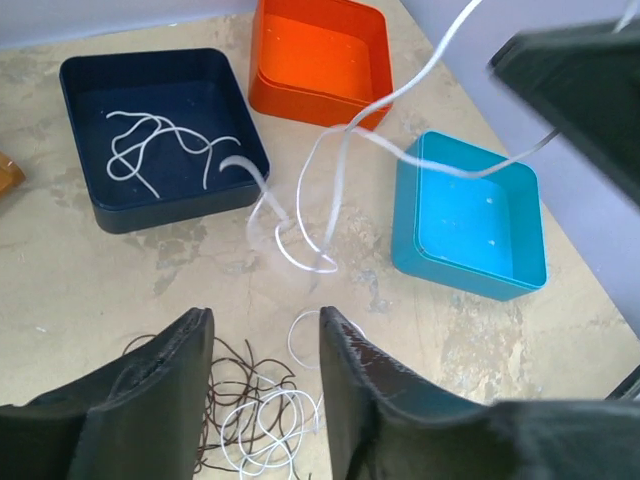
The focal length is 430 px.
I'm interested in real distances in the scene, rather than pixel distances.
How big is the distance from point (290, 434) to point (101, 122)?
0.396 meters

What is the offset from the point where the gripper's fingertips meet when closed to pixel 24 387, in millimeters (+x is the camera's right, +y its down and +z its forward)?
(-241, 103, 207)

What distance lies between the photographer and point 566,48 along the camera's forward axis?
12.6 cm

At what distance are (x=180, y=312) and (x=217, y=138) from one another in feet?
0.714

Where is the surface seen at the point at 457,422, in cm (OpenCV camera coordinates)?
(1.3, 1.7, 4.1)

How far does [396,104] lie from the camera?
65.5 centimetres

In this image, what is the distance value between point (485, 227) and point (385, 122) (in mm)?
205

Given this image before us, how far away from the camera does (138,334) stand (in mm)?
404

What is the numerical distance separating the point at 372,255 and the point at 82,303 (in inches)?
12.90

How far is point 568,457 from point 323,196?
0.518 metres

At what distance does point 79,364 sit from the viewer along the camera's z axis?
14.84 inches

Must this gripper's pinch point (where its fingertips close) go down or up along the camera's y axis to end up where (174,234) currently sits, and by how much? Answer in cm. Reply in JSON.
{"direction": "up", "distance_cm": 3.2}

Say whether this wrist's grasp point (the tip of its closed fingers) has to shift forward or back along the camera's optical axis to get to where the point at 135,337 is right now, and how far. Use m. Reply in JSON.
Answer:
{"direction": "forward", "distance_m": 0.255}

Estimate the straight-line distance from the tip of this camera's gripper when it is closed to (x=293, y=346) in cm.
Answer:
32.3

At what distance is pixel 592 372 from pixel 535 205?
9.22 inches

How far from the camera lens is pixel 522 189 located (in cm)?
63.1

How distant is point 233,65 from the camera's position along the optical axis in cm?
57.4

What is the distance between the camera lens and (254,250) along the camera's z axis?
0.482 m

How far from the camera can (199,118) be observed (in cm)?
52.0

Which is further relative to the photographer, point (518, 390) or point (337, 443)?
point (518, 390)

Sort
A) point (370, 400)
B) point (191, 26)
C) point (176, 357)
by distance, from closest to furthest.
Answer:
1. point (370, 400)
2. point (176, 357)
3. point (191, 26)

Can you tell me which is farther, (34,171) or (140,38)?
(140,38)

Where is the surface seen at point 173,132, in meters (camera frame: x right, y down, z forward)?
(-0.175, -0.128, 0.500)

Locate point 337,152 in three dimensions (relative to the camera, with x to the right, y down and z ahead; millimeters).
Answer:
(22, -117, 579)

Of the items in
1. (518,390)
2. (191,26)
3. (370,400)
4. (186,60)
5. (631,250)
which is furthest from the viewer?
(631,250)

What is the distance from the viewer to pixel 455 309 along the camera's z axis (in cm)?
55.1

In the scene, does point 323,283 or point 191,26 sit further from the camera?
point 191,26
